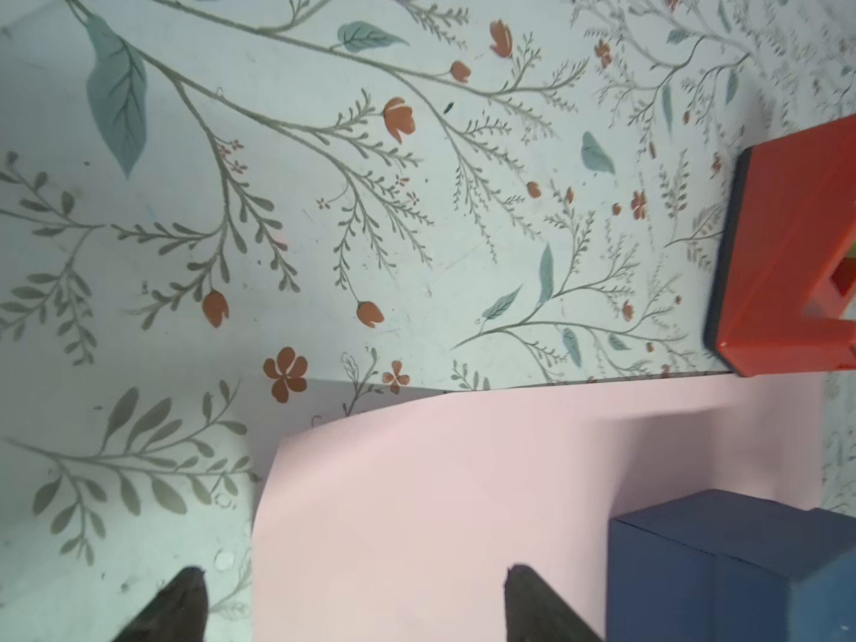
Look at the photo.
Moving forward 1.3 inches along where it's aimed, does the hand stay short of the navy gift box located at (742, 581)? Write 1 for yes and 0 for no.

1

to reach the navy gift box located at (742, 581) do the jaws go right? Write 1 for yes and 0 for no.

1

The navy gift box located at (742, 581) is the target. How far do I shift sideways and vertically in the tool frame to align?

6.2 inches to the right; 2.6 inches down

